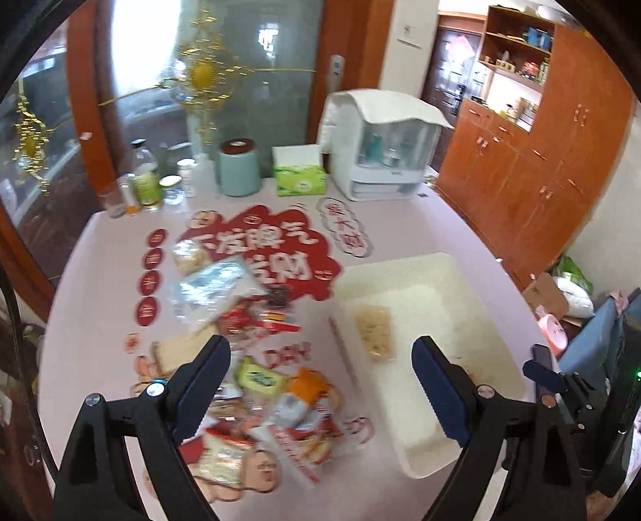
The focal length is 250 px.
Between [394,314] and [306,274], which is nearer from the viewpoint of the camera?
[394,314]

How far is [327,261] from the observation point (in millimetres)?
501

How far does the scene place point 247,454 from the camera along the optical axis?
248 millimetres

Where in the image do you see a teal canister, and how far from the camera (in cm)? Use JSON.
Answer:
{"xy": [239, 169], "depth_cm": 56.6}

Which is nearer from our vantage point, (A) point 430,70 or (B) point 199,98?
(B) point 199,98

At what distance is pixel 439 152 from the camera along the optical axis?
256.9 cm

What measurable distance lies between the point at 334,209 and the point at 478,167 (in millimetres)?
1804

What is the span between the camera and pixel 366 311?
412 mm

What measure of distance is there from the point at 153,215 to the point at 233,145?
0.278 meters

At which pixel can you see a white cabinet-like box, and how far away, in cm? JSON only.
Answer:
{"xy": [381, 150], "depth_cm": 57.6}

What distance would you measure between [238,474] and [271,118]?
30.71 inches

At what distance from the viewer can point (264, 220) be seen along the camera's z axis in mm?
569

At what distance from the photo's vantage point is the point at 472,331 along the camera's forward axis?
0.378 meters

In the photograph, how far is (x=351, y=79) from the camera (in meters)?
0.561

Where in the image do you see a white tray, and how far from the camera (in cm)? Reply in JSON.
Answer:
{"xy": [417, 305], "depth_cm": 44.8}

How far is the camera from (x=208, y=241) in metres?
0.504

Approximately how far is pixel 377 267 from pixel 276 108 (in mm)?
521

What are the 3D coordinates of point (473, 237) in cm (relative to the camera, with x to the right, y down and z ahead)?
(44.9, -7.3, 63.7)

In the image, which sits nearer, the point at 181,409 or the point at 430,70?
the point at 181,409

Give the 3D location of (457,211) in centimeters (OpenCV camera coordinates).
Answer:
(126.2, -46.0, 203.8)

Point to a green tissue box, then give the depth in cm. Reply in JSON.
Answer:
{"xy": [299, 175], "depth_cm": 61.4}
